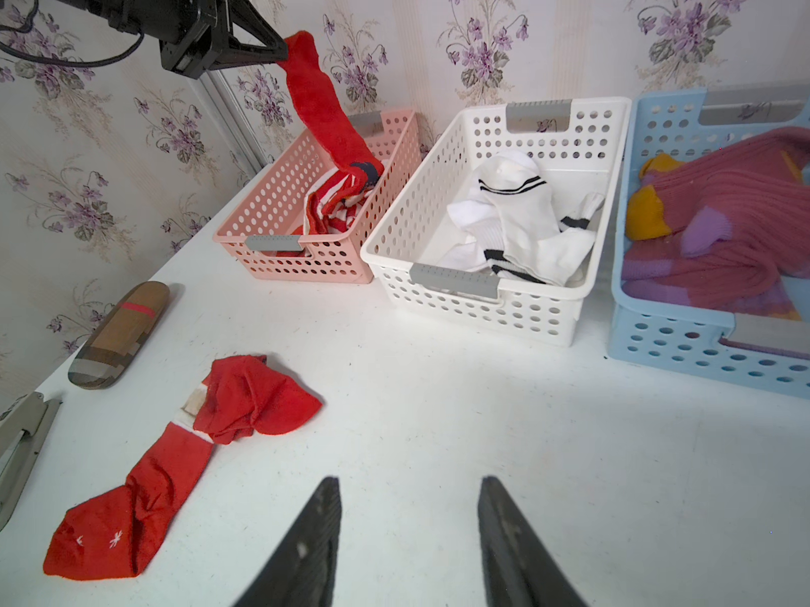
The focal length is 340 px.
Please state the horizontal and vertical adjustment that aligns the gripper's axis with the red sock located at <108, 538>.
left: 26.2 centimeters, then down: 22.0 centimeters

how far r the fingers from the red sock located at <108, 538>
36.1 centimeters

